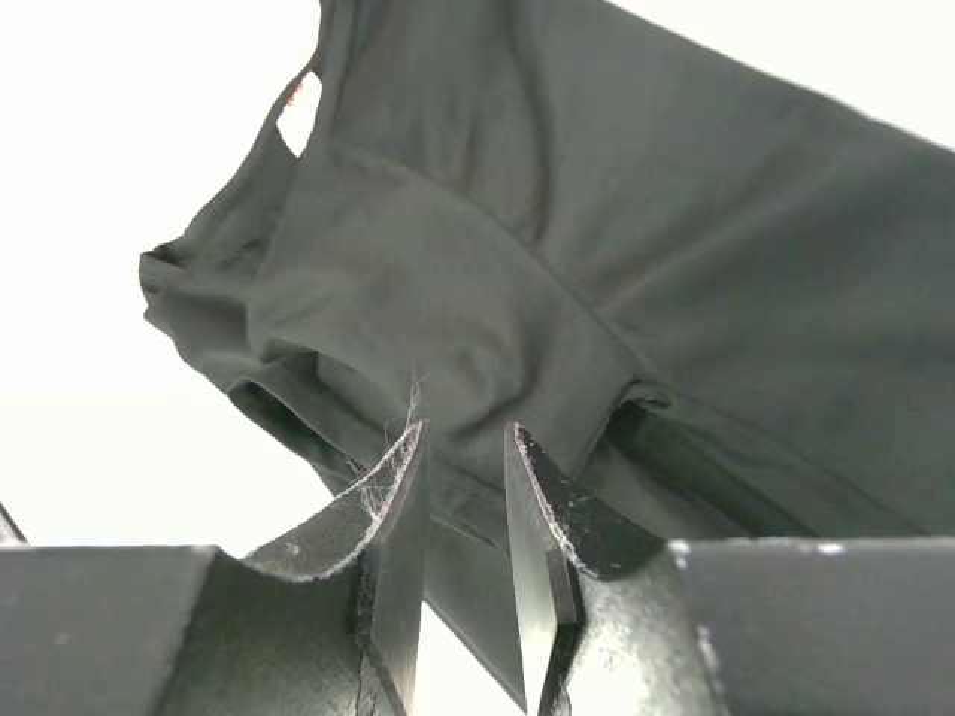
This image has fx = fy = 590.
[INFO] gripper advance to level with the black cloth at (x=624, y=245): 8.4 centimeters
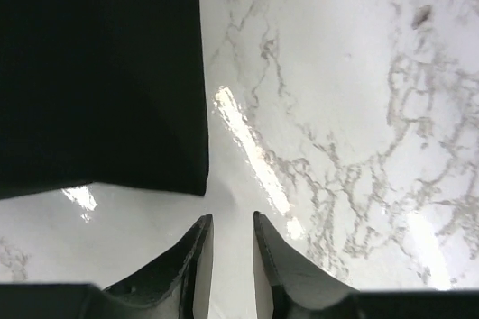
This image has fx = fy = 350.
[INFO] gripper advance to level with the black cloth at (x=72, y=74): 4.1 centimeters
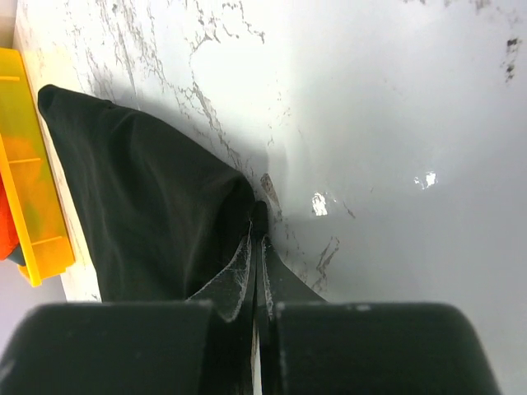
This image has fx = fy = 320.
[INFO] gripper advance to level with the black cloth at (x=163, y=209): 4.2 centimeters
